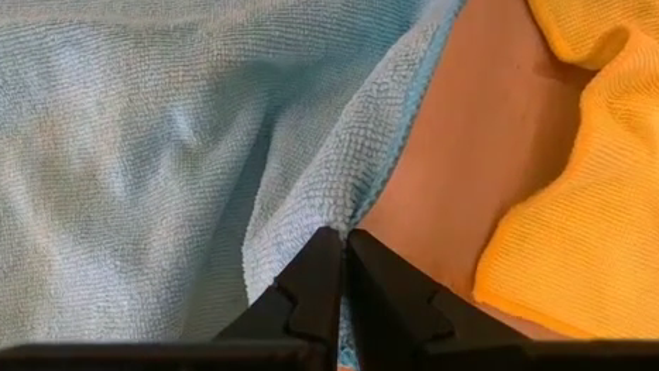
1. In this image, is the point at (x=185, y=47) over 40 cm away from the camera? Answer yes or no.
no
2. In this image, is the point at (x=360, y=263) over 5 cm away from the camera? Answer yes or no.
yes
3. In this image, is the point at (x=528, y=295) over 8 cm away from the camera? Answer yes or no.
yes
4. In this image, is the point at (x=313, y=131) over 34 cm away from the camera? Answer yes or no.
no
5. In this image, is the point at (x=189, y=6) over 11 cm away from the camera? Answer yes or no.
yes
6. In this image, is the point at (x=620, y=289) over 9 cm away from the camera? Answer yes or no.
yes
